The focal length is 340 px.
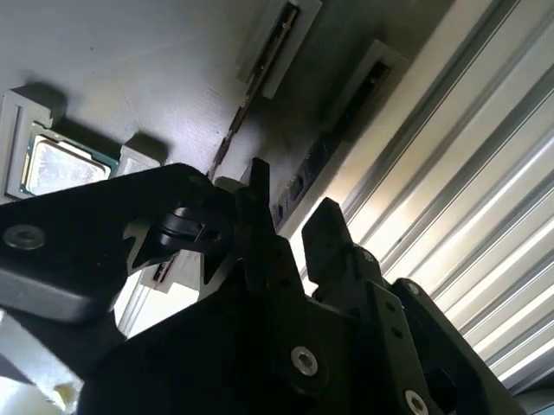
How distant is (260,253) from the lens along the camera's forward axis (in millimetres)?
87

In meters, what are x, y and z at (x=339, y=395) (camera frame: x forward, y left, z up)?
(0.065, -0.012, -0.036)

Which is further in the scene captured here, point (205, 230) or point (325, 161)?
point (325, 161)

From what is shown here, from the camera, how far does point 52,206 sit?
75 mm

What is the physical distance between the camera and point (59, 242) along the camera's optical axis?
0.222ft

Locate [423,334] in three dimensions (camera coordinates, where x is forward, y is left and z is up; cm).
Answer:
(9.5, -4.1, -3.6)

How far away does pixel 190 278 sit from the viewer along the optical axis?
0.634ft

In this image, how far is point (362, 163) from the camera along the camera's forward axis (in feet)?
0.547

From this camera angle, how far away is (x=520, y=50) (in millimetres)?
141

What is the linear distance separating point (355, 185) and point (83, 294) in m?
0.137

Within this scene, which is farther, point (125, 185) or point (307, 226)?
point (307, 226)

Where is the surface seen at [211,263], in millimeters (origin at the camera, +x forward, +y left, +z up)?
(107, 20, -18)

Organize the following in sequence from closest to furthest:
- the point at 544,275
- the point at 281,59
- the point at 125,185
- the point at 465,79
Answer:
1. the point at 125,185
2. the point at 281,59
3. the point at 465,79
4. the point at 544,275

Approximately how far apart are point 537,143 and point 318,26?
11.8 centimetres

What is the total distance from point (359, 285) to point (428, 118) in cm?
9.6

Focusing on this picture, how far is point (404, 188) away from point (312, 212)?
49 mm

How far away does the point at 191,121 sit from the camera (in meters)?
0.150

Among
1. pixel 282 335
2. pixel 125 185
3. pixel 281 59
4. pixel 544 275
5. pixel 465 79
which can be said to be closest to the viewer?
pixel 282 335

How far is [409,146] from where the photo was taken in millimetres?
163

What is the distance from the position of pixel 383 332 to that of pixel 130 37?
0.138 meters

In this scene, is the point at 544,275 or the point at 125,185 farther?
the point at 544,275

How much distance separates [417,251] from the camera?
19.3 cm

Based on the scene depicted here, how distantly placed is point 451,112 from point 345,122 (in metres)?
0.060
